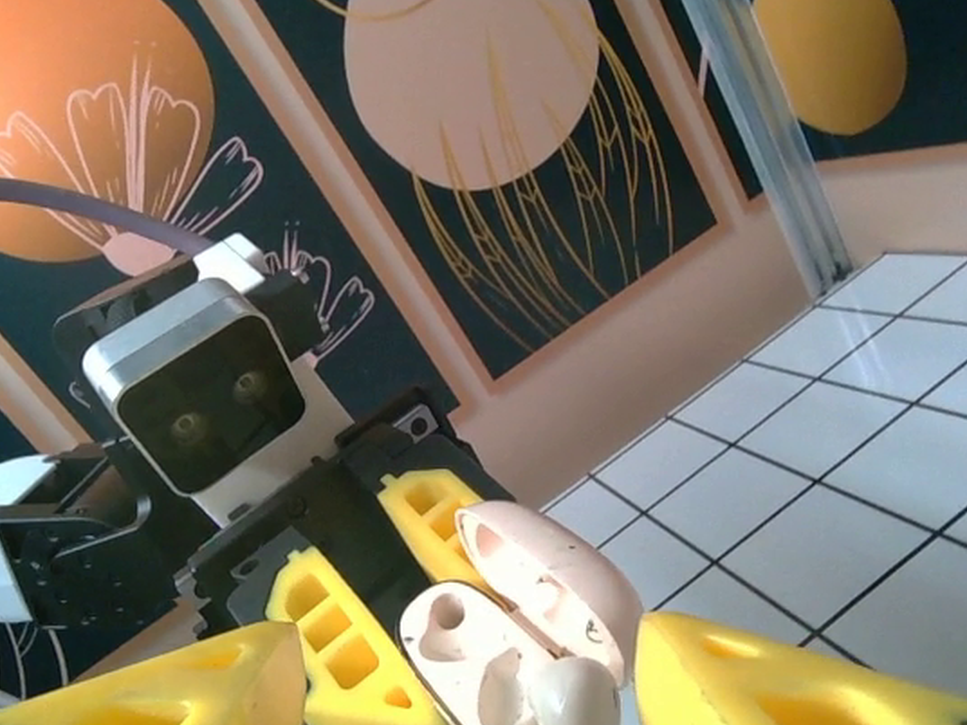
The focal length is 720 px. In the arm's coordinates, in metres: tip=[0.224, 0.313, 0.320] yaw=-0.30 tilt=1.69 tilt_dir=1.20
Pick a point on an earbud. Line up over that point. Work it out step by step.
Earbud: at (570, 718)
Spot straight below the gripper: below the image
Gap right in the image: about 0.002 m
Gap up in the image: about 0.021 m
Image right, in the arm's axes = (cos(yaw), sin(yaw)) = (cos(-0.30), sin(-0.30)) = (0.955, -0.296)
Image up, in the arm's axes = (-sin(yaw), cos(yaw)) = (0.296, 0.955)
Move = gap right * image right + gap up * image up = 0.002 * (0.955, -0.296) + 0.021 * (0.296, 0.955) = (0.008, 0.019) m
Goal = tip + move = (0.224, 0.313) + (0.008, 0.019) = (0.232, 0.332) m
Distance to move = sqrt(0.008^2 + 0.019^2) = 0.021 m
Lined up before the move (within 0.02 m)? 0.021 >= 0.02, so no
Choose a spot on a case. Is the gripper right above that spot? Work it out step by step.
Case: at (478, 664)
Spot straight below the gripper: below the image
Gap right in the image: about -0.013 m
Gap up in the image: about 0.039 m
Image right, in the arm's axes = (cos(yaw), sin(yaw)) = (cos(-0.30), sin(-0.30)) = (0.955, -0.296)
Image up, in the arm's axes = (-sin(yaw), cos(yaw)) = (0.296, 0.955)
Move = gap right * image right + gap up * image up = -0.013 * (0.955, -0.296) + 0.039 * (0.296, 0.955) = (-0.001, 0.041) m
Goal = tip + move = (0.224, 0.313) + (-0.001, 0.041) = (0.223, 0.354) m
Distance to move = sqrt((-0.001)^2 + 0.041^2) = 0.041 m
Lined up (within 0.02 m)? 0.041 >= 0.02, so no
